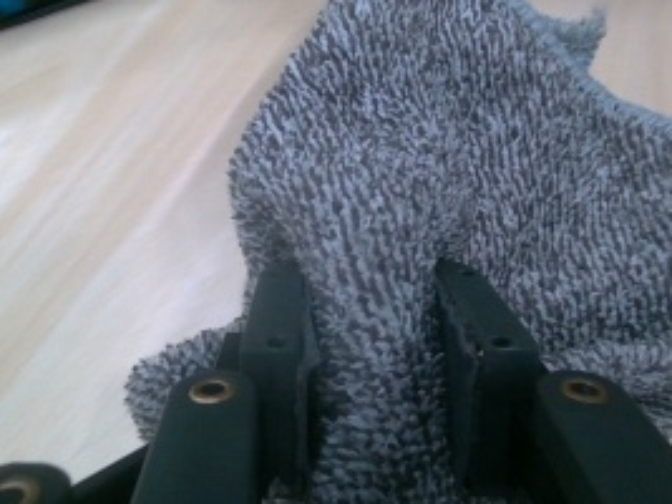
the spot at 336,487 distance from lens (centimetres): 7.9
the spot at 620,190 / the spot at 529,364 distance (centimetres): 5.8
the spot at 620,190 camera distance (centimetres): 11.2
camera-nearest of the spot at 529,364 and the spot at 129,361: spot at 529,364
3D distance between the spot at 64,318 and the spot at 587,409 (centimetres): 10.7
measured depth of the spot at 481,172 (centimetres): 11.2
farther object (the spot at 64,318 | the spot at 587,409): spot at 64,318
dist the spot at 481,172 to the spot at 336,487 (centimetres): 6.7
